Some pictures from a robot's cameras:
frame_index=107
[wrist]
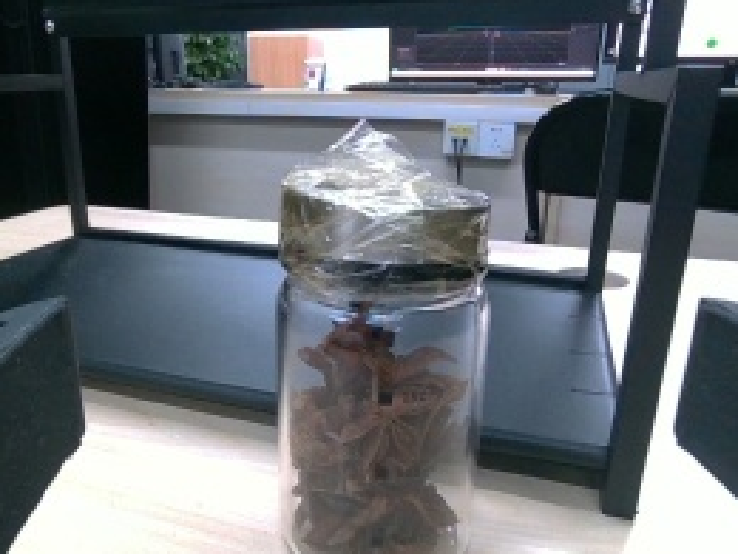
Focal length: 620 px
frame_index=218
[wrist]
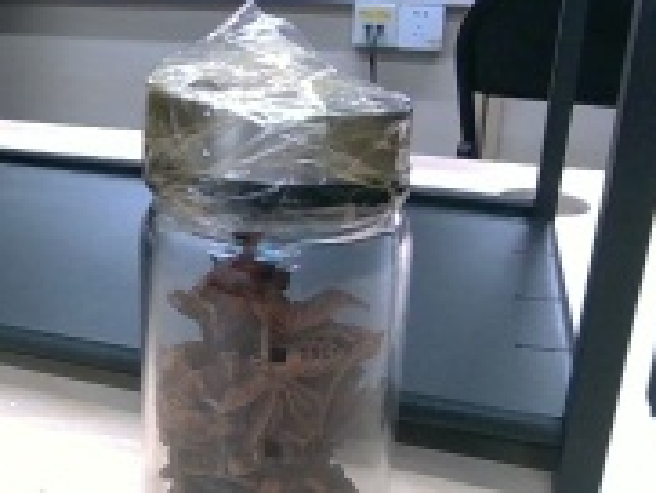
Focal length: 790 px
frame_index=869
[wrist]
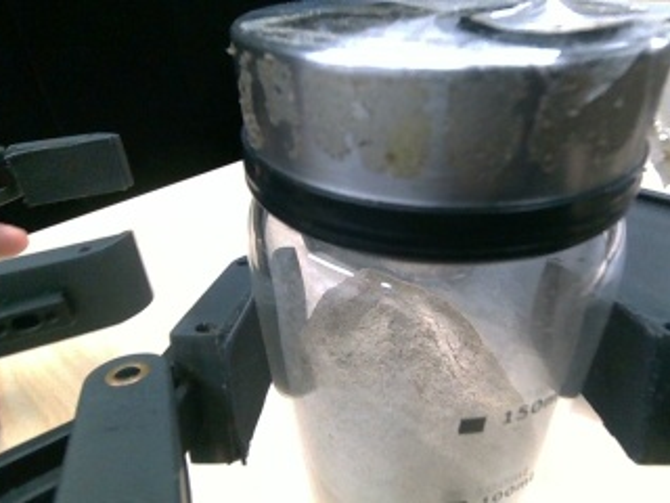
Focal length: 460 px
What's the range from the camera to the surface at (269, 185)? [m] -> 0.06 m
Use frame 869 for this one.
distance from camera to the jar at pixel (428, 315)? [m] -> 0.06 m
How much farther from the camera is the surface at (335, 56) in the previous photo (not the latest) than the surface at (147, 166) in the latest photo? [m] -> 0.64 m
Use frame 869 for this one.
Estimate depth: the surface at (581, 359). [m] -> 0.07 m
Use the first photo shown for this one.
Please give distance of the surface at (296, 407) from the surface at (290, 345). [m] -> 0.02 m
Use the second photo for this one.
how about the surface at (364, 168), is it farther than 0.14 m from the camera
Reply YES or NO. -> YES
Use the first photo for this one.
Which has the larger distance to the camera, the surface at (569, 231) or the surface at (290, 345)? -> The surface at (569, 231)
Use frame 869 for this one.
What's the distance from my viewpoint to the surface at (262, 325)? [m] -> 0.08 m
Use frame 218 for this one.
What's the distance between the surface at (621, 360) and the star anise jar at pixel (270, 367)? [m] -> 0.11 m
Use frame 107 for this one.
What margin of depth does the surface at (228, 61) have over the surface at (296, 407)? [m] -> 1.97 m
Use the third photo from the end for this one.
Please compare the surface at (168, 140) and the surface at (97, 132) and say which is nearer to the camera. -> The surface at (97, 132)
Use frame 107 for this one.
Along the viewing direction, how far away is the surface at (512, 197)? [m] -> 1.85 m
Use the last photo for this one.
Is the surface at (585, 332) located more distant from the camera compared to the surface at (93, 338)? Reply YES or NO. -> NO
